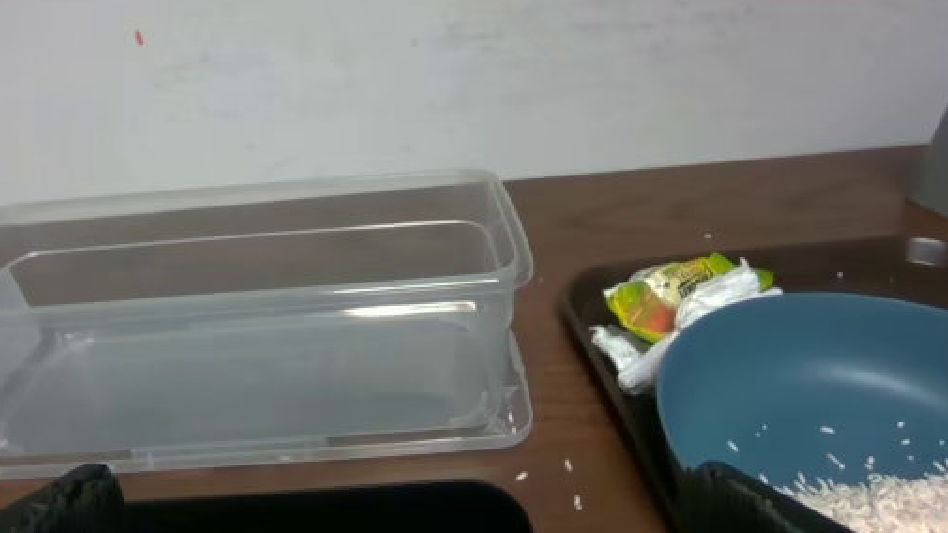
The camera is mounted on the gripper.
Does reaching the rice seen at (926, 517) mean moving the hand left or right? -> right
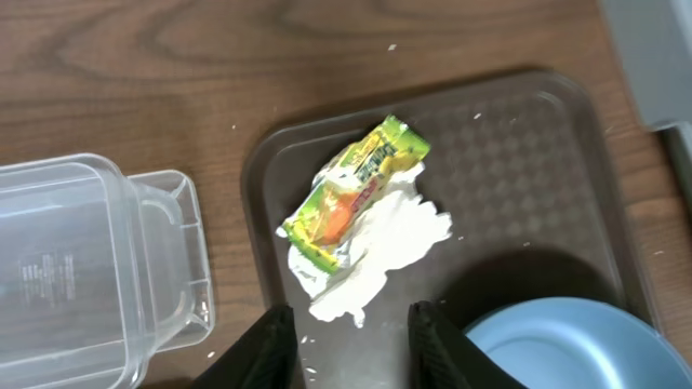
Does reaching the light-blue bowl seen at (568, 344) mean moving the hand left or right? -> right
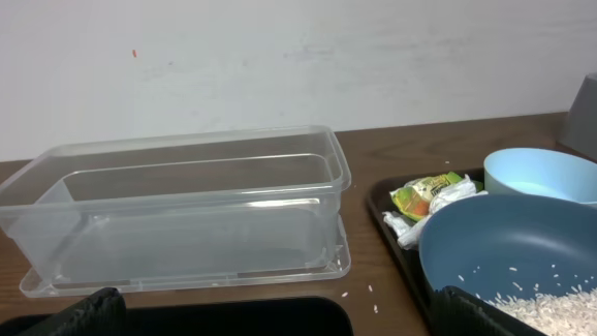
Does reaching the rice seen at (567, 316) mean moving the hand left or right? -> right
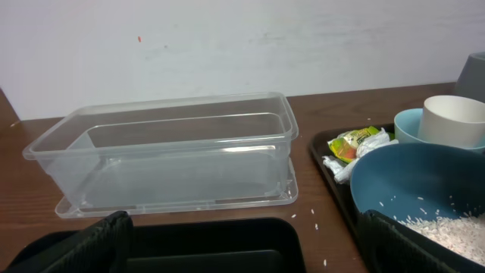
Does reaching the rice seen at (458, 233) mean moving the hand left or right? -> right
